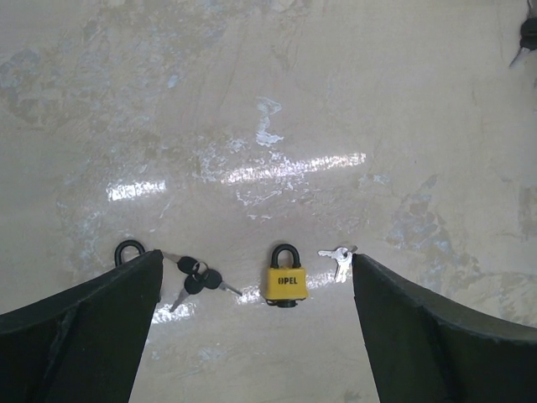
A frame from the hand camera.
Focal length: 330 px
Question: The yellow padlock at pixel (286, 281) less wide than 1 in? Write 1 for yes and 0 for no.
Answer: 0

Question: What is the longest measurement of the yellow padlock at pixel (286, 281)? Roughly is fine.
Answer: 3 in

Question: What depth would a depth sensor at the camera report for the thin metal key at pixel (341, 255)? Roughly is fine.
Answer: 16 in

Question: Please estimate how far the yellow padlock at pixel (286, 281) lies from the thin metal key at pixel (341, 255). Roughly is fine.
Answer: 3 in

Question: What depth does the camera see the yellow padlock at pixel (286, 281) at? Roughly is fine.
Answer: 15 in

